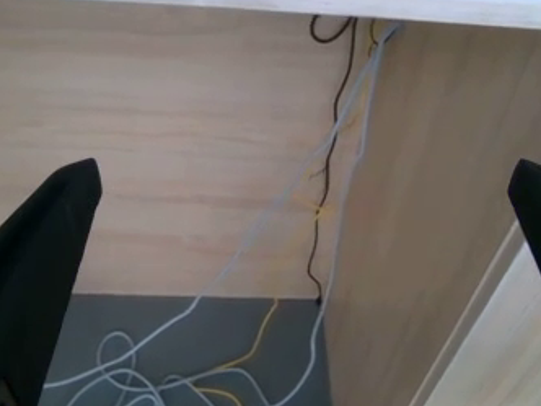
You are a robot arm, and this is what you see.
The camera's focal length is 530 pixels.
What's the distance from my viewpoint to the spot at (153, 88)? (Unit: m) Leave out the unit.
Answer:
0.893
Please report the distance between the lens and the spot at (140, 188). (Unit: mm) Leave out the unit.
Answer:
1047
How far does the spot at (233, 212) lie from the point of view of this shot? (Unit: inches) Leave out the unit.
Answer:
43.4
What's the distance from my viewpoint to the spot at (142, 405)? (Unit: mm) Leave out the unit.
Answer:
1122
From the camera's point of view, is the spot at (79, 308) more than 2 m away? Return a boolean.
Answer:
False
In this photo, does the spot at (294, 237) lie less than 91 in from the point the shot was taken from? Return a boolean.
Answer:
True
